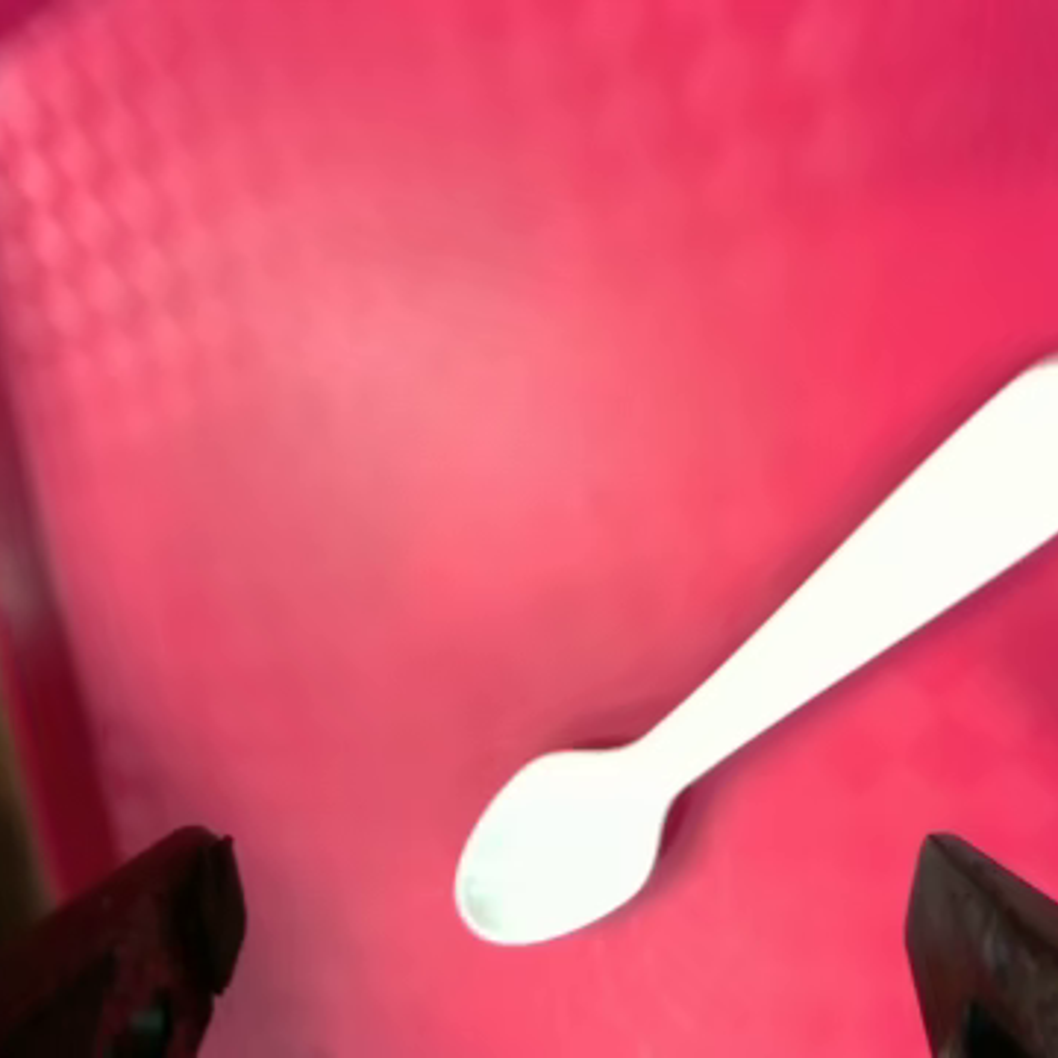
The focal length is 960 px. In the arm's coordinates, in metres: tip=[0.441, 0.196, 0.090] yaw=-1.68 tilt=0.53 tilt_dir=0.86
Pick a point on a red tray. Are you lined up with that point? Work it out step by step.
Red tray: pixel (471, 307)
Going straight down, the gripper lands at: (768, 671)
Error right in the picture ≈ -0.067 m
Error up in the picture ≈ 0.066 m
Picture right, in the arm's axes = (cos(yaw), sin(yaw)) = (cos(-1.68), sin(-1.68)) = (-0.109, -0.994)
Picture up, in the arm's axes = (-sin(yaw), cos(yaw)) = (0.994, -0.109)
Move = error right · picture right + error up · picture up = -0.067 · (-0.109, -0.994) + 0.066 · (0.994, -0.109) = (0.073, 0.059) m
New position = tip + move = (0.441, 0.196) + (0.073, 0.059) = (0.514, 0.255) m
Distance to move = √(0.073² + 0.059²) = 0.094 m
Lined up (within 0.02 m)? 0.094 ≥ 0.02, so no
